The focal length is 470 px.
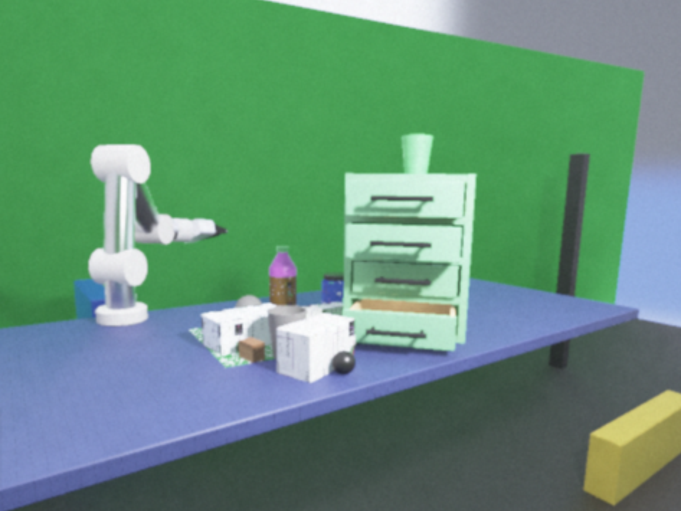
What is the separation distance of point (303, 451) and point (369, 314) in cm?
139.9

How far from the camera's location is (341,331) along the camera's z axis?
831mm

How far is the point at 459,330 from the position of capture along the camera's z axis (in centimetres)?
98.9

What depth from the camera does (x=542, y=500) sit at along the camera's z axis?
1719mm

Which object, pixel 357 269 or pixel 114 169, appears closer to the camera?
pixel 357 269

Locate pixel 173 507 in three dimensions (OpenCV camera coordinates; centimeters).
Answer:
(-61.5, 93.0, 167.0)

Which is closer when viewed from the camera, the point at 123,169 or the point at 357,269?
the point at 357,269

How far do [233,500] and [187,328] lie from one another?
0.988 m

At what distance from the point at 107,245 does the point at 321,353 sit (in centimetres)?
63.1

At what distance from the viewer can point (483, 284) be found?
1722mm

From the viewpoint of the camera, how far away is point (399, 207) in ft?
2.947

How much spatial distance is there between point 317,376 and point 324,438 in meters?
1.552

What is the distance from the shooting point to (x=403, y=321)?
35.54 inches

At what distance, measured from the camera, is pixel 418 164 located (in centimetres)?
104.7

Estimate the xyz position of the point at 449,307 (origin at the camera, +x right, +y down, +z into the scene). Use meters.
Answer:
(0.252, 0.120, 1.055)

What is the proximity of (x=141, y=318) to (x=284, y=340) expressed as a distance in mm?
512

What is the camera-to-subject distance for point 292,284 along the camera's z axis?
118.2 centimetres

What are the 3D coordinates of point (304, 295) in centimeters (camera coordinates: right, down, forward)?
(-11.2, 13.0, 147.1)

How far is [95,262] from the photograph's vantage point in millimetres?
1095

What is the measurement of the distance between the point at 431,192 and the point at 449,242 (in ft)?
0.334
